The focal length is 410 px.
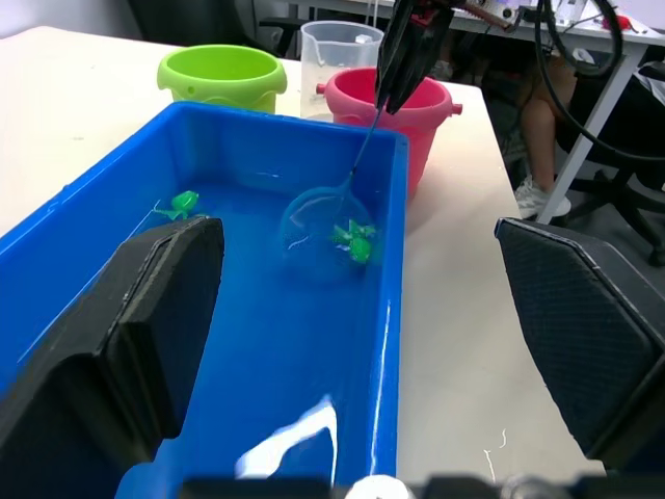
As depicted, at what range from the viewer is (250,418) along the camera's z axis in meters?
0.197

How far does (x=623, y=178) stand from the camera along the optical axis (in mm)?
1412

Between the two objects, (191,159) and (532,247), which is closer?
(532,247)

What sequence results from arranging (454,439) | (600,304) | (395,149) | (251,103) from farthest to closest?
(251,103) > (395,149) > (454,439) > (600,304)

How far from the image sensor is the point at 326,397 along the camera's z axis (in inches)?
8.20

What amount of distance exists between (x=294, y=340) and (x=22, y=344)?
0.453ft

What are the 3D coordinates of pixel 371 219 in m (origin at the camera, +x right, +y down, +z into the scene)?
(0.029, -0.022, 0.304)

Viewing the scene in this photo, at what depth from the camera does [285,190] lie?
33.1cm

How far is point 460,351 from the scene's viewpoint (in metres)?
0.249

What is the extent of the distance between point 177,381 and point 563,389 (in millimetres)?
67

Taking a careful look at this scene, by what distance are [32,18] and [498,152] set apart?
0.816m

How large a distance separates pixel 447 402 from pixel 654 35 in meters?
1.227

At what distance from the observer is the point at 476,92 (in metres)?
0.639

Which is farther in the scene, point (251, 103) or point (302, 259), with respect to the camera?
point (251, 103)

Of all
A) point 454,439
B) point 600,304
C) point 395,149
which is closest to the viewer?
point 600,304

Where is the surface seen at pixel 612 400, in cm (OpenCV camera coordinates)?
(4.3, 2.3, 6.1)

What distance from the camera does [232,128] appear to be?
32.1 centimetres

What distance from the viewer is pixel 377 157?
298 millimetres

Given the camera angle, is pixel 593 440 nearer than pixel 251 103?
Yes

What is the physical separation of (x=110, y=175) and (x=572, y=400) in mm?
261

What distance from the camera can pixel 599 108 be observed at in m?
1.113

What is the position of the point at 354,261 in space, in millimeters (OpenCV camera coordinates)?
(16, 8, 280)

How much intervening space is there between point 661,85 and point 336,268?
141.7cm
